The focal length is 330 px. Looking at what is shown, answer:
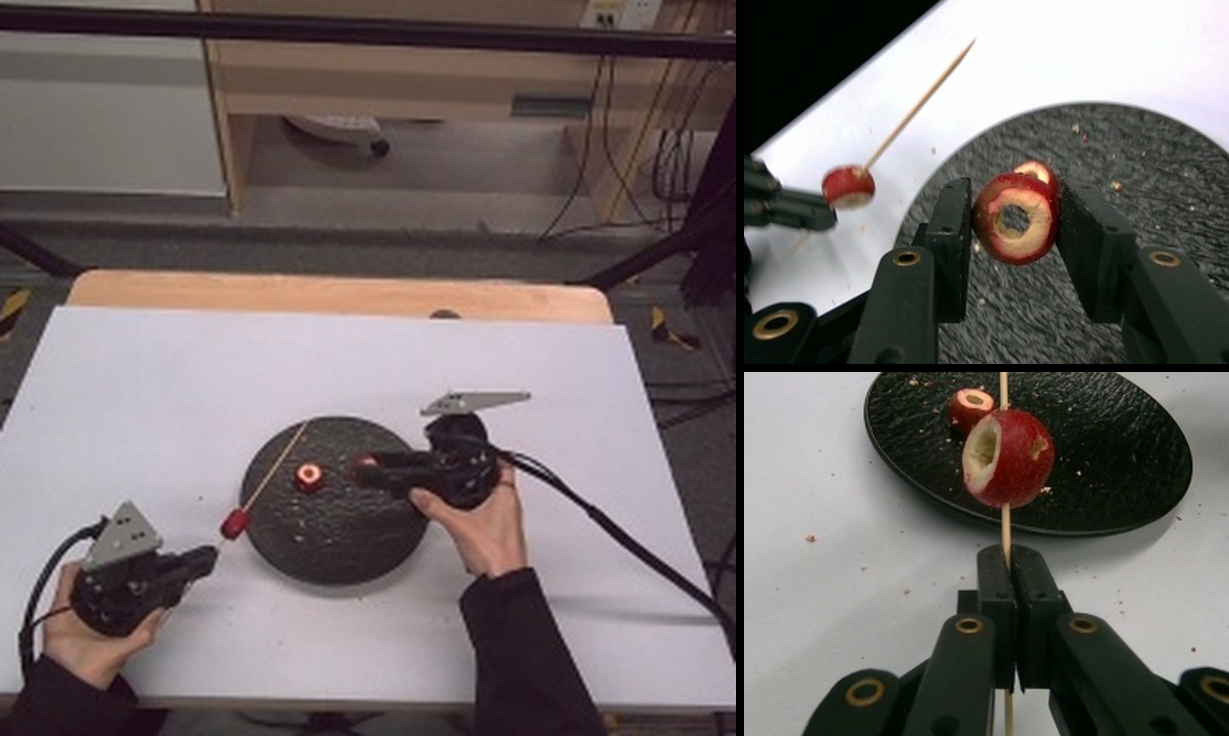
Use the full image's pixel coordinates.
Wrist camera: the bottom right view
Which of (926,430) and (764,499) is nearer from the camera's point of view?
(764,499)

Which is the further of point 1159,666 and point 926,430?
point 926,430

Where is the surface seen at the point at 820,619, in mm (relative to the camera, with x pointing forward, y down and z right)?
(136, 28, -70)

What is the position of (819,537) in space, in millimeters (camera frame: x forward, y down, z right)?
(160, -8, -83)

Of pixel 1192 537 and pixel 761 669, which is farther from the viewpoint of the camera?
pixel 1192 537

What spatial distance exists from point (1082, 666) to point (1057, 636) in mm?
11

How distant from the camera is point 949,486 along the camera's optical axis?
0.167m

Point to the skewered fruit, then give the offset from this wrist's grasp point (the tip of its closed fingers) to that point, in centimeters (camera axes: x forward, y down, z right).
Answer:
(1008, 458), offset (-3.0, -3.2, 0.1)

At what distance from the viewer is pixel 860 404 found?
23.1cm

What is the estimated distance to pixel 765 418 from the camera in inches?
8.19

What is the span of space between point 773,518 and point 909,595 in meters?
0.084

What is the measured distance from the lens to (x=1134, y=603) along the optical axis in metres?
0.165

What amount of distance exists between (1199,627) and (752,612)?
0.669 feet

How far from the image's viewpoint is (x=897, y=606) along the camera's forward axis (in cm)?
14.5

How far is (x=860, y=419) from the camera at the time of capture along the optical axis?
221mm

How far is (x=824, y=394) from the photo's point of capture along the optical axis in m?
0.233

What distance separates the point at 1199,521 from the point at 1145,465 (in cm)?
4.8

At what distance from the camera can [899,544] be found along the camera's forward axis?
0.165 m
